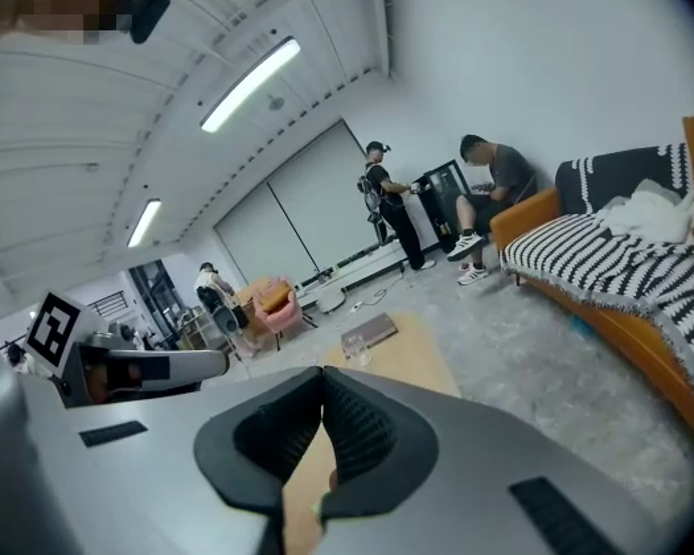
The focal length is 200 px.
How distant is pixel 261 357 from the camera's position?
2803mm

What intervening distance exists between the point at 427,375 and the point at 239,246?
4.416 metres

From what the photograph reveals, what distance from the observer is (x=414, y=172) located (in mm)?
2767

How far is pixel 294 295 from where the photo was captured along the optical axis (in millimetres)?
2806

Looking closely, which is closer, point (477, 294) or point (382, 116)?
point (477, 294)

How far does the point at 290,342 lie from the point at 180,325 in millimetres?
3638

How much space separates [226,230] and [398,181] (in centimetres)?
365.9

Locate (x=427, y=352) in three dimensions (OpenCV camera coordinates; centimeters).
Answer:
(26.1, 23.9, 61.2)

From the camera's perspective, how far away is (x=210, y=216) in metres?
3.734

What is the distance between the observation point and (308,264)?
12.670ft

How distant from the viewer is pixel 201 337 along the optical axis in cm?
421.8

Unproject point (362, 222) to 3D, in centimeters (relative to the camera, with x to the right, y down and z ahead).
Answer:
(28.7, -95.5, 343.3)

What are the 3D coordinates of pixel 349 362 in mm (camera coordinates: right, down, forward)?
(15, 342, 775)

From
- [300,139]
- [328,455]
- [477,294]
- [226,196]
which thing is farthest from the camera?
[226,196]

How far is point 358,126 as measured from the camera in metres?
2.729

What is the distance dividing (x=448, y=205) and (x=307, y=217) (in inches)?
94.20

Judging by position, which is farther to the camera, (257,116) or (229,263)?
(229,263)

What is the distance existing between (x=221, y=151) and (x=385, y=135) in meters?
2.535

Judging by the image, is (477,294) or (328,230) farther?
(328,230)

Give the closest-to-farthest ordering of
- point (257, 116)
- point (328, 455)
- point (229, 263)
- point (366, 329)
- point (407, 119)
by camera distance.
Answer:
point (328, 455), point (366, 329), point (257, 116), point (407, 119), point (229, 263)

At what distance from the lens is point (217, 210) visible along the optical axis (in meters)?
3.668

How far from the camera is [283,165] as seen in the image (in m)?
3.324

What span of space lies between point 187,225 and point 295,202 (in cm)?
276.4
